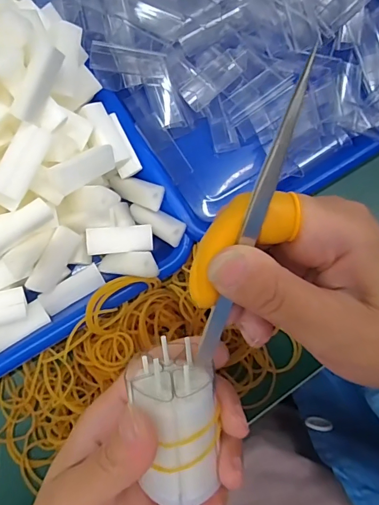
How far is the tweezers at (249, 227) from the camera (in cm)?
15.8
